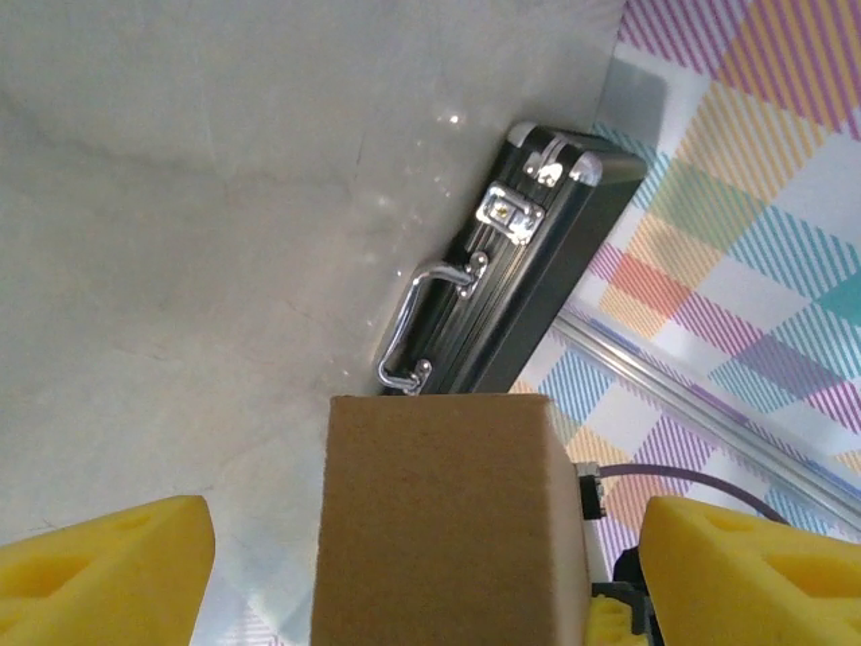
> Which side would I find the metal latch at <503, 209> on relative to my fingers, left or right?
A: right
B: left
A
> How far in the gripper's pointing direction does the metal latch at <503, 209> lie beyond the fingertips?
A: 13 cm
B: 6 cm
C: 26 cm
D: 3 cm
C
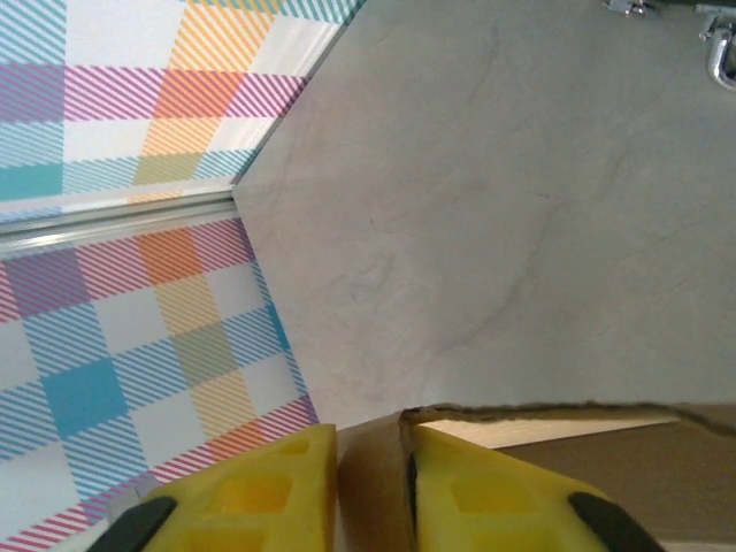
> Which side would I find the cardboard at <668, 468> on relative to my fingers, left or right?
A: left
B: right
B
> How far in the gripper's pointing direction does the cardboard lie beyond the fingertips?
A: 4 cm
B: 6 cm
B
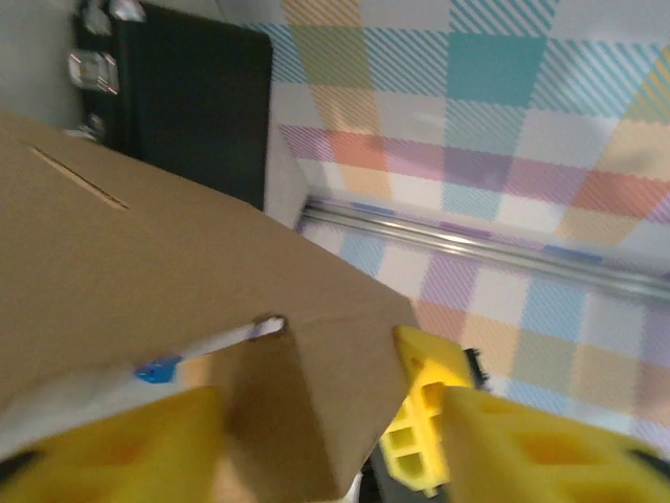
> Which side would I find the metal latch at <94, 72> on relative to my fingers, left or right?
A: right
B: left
B
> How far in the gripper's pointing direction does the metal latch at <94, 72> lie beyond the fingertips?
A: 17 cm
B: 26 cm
B
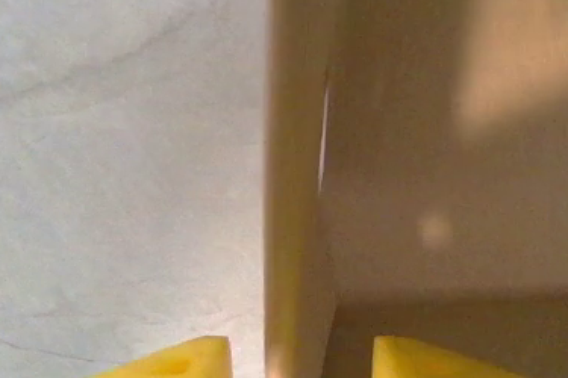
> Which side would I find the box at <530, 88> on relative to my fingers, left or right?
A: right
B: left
A
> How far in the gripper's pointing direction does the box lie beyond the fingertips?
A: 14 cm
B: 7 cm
A
